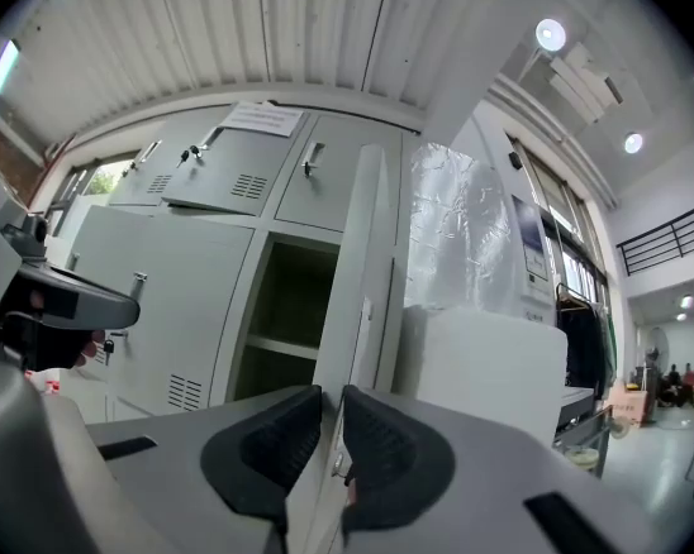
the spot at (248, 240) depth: 0.355 m.
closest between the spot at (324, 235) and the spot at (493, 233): The spot at (324, 235).
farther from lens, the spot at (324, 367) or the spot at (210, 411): The spot at (324, 367).
